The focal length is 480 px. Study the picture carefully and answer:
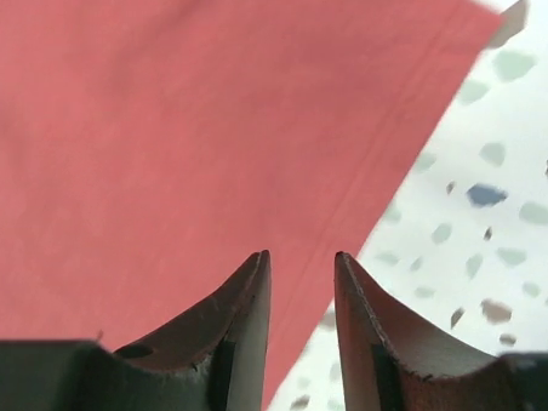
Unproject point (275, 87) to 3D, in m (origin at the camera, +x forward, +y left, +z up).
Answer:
(0.214, -0.001, 0.053)

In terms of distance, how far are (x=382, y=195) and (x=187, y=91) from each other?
0.104 metres

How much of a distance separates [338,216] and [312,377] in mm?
108

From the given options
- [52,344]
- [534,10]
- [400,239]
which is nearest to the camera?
[52,344]

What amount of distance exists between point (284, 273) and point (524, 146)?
13.5 cm

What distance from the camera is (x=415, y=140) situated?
0.723ft

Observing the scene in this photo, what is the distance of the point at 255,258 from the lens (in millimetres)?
136

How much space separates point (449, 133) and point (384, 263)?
2.95 inches

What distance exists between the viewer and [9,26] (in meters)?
0.209

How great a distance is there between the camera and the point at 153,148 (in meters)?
0.229

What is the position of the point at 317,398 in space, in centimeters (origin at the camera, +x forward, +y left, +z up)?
(29.0, -2.6, -11.8)

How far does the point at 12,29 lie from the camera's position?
21.0 cm

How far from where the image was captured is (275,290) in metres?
0.259

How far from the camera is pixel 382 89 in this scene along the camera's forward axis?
0.212 metres

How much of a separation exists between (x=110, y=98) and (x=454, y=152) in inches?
6.33

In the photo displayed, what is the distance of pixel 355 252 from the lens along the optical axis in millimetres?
247

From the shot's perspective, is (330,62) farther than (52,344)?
Yes

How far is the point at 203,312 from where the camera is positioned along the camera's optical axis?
96 mm

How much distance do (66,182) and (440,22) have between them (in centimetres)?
18.9

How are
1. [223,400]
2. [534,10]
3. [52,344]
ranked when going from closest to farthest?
[52,344]
[223,400]
[534,10]

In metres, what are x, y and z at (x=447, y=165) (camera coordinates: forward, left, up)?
(0.225, -0.084, 0.019)

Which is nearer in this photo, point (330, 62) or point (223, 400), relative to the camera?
point (223, 400)

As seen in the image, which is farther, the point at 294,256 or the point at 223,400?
the point at 294,256
